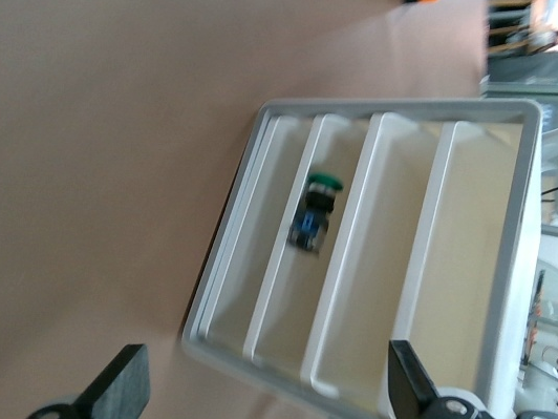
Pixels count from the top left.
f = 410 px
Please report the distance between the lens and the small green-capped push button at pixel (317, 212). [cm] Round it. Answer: 40 centimetres.
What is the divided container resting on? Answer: A plain brownish surface
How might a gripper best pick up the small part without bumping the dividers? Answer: Reach straight down and grip gently
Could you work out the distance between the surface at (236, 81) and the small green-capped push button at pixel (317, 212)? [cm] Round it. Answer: 17 centimetres.
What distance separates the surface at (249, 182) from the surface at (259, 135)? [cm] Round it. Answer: 6 centimetres.
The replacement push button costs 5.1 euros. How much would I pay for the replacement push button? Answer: The replacement push button costs 5.1 euros.
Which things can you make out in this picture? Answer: I can see a pale divided tray, a small green-topped black part, two dark gripper fingers, a brownish surface and some clutter at the right edge.
